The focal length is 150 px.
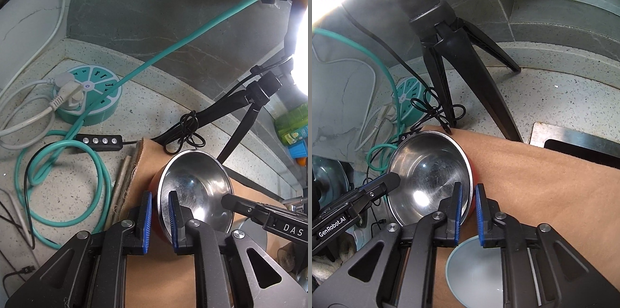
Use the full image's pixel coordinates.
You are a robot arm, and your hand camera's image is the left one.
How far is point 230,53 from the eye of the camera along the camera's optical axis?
173 mm

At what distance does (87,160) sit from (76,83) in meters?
0.106

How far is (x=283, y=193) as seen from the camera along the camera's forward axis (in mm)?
403

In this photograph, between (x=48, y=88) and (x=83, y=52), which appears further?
(x=83, y=52)

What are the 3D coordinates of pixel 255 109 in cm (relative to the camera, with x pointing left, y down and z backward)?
(-12.0, -5.4, -13.8)

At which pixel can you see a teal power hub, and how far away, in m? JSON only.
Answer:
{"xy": [92, 95], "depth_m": 0.193}

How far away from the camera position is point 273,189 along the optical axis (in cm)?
36.8

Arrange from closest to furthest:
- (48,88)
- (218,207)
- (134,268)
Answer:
(134,268) → (218,207) → (48,88)

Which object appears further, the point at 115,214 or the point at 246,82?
the point at 246,82

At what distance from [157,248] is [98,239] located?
0.110m

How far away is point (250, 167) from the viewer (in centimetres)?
33.8

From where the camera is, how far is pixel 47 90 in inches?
7.57

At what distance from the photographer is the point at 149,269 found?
135 mm

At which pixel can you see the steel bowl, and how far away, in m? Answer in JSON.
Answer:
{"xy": [196, 187], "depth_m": 0.170}

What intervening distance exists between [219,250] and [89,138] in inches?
7.29

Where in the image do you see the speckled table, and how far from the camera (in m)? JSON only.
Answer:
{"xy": [139, 114], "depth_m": 0.250}

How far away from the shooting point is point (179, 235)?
0.068 metres

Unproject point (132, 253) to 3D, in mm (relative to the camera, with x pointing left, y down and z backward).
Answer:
(12, 53, -64)

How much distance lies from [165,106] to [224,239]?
26.0 centimetres

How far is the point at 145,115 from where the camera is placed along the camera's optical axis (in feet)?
0.835
